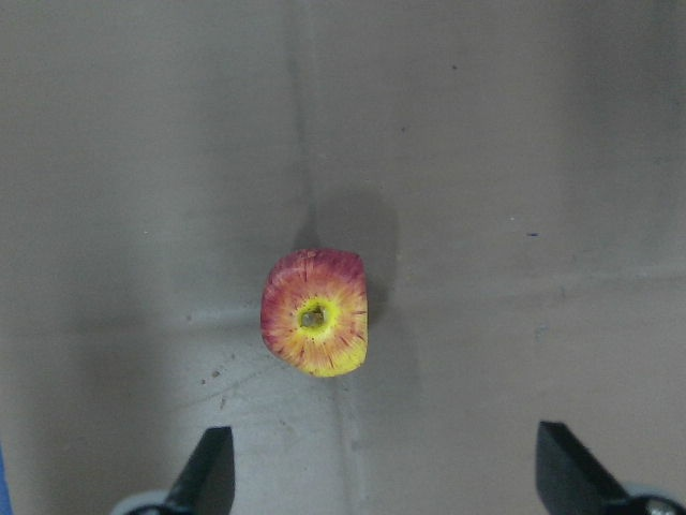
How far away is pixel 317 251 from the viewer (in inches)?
10.59

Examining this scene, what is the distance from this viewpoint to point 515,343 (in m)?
0.313

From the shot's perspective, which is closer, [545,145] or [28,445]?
[545,145]

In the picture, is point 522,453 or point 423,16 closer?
point 423,16

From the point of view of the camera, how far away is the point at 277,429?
0.321m

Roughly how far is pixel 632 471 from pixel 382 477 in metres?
0.161

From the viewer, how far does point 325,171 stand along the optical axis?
307 mm

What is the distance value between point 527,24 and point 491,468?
0.907ft

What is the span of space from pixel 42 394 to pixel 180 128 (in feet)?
0.642

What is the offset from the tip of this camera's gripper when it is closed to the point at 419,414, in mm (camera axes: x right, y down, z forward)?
(36, 42, 158)

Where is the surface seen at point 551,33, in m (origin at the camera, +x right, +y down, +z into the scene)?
(0.124, -0.135, 0.297)

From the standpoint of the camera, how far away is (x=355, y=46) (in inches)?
11.83

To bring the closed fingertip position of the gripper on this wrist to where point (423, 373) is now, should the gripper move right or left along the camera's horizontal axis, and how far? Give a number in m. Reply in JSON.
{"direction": "right", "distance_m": 0.038}

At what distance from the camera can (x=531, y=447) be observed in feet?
1.044

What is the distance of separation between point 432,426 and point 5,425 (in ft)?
0.920

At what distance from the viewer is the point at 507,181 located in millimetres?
305

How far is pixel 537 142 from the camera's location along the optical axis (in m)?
0.302

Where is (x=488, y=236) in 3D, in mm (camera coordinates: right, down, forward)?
(89, -14, 308)

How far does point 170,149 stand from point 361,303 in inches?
6.21

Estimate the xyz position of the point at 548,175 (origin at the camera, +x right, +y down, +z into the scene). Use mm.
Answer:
(125, -51, 304)

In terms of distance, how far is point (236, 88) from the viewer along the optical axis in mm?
304

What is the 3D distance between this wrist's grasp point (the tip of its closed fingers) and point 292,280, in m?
0.111

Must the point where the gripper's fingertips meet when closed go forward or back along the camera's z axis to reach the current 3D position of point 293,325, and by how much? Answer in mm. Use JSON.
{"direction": "forward", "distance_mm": 93}

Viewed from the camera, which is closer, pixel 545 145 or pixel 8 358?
pixel 545 145

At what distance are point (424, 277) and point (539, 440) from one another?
0.566 ft
